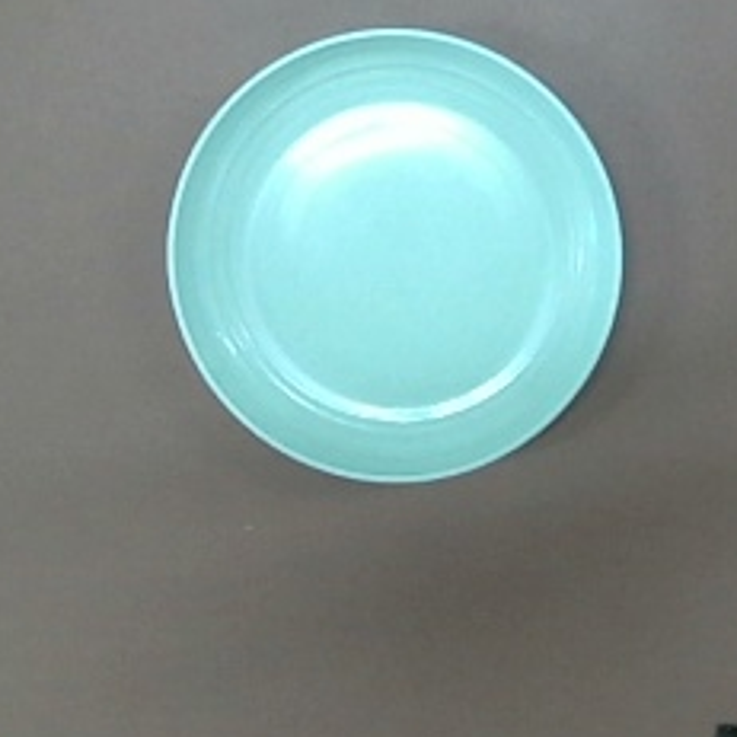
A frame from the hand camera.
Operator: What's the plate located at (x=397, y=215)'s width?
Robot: 19.6 centimeters
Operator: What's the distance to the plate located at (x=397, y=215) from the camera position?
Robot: 55.3 centimeters
